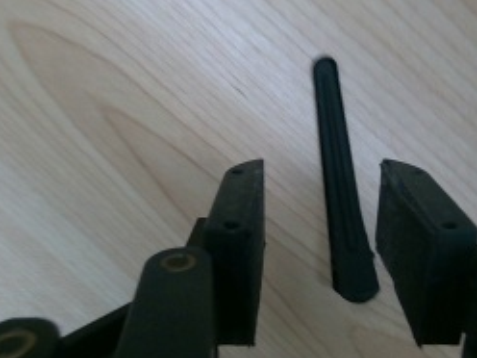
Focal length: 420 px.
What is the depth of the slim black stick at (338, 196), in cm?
14.1
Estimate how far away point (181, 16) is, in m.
0.14
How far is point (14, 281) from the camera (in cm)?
13.4
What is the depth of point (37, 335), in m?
0.06
